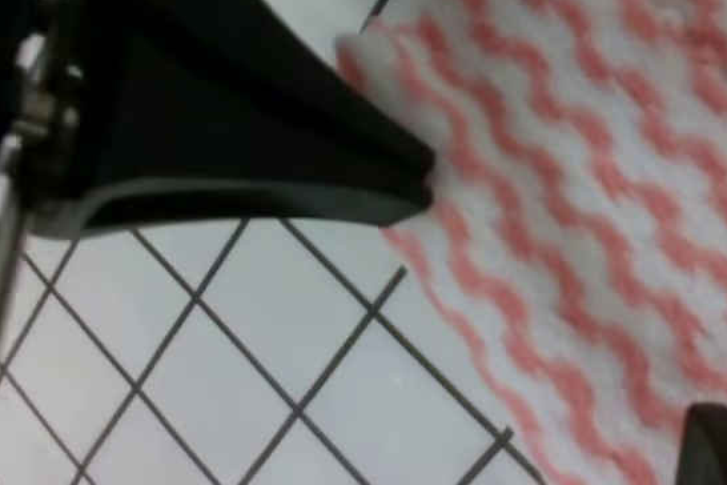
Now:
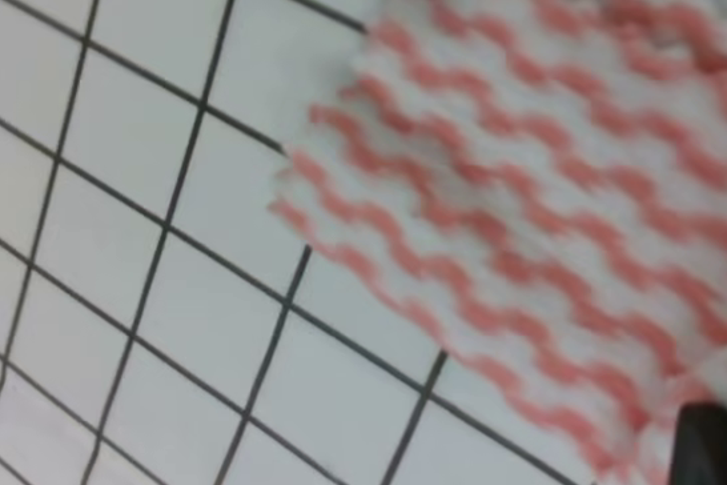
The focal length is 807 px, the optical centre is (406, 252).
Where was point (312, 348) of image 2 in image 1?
[322, 478]
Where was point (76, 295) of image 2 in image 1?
[109, 354]
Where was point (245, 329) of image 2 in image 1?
[263, 440]
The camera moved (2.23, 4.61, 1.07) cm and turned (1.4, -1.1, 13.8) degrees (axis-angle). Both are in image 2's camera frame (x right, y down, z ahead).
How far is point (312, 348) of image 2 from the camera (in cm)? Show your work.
Same point in image 1: (322, 478)
Lens distortion: small
Corrected for the turn = (322, 478) rotated by (-1.4, 1.1, -13.8) degrees = (396, 511)
Parallax in y = 511 - 348 = 163 px
Pixels from centre = 511 - 252 = 259 px
Depth = (focal length * move down - pixels from centre * move ahead) / parallax = (807 * 4.61 - 259 * 1.07) / 163 = (3720.27 - 277.13) / 163 = 3443.14 / 163 = 21.1 cm
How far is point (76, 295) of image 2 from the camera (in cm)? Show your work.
Same point in image 1: (109, 354)
Lens distortion: small
Corrected for the turn = (109, 354) rotated by (-1.4, 1.1, -13.8) degrees = (160, 439)
Parallax in y = 439 - 295 = 144 px
Pixels from centre = 439 - 252 = 187 px
Depth = (focal length * move down - pixels from centre * move ahead) / parallax = (807 * 4.61 - 187 * 1.07) / 144 = (3720.27 - 200.09) / 144 = 3520.18 / 144 = 24.4 cm
